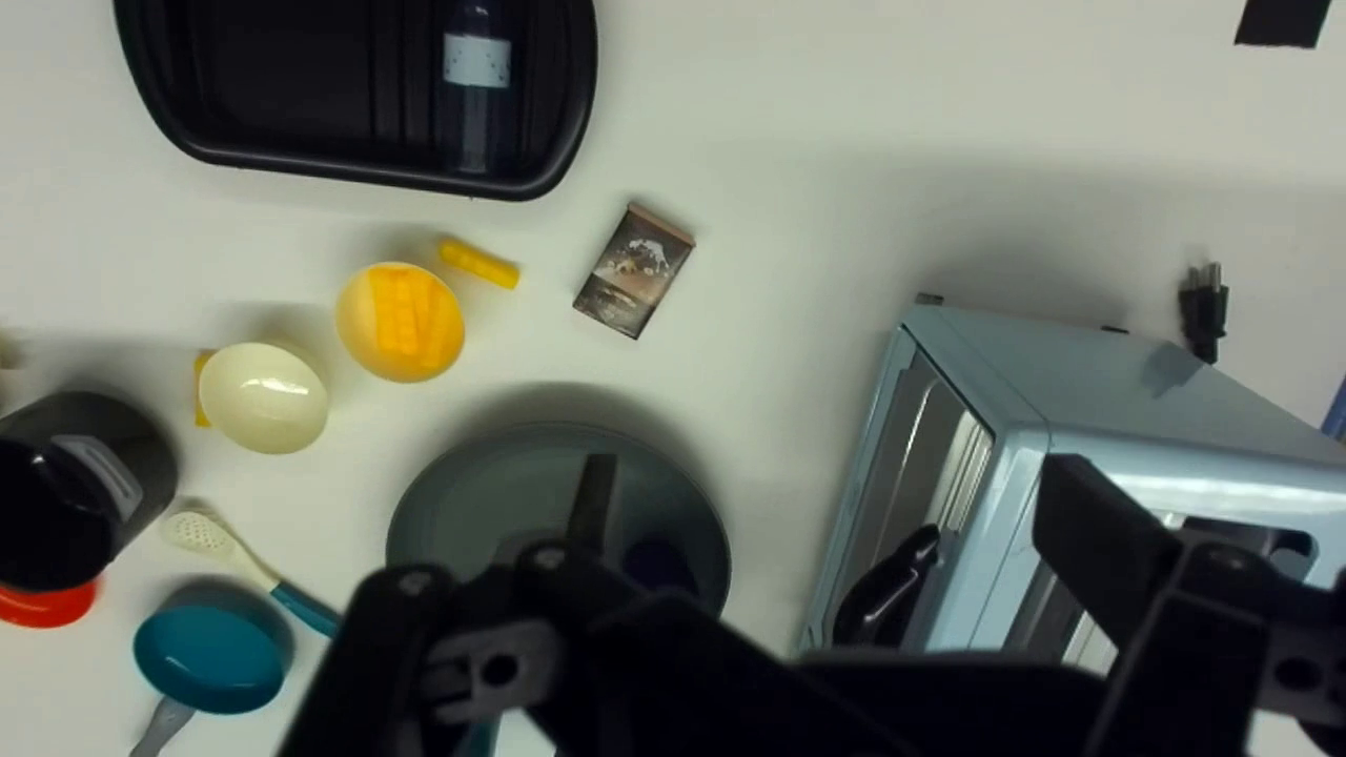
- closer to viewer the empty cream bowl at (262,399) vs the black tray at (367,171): black tray
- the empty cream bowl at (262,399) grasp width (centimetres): 8.4
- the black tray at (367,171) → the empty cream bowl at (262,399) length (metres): 0.182
